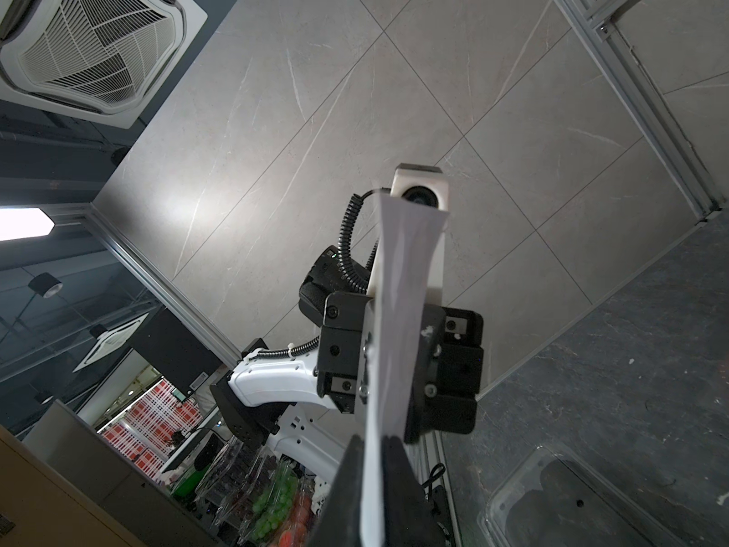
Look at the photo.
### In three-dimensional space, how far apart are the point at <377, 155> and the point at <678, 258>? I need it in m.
approx. 0.610 meters

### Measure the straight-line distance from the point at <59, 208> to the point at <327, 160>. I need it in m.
approx. 0.555 meters

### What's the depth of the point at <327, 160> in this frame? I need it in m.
approx. 0.670 meters

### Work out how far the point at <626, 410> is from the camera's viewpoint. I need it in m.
approx. 0.430 meters

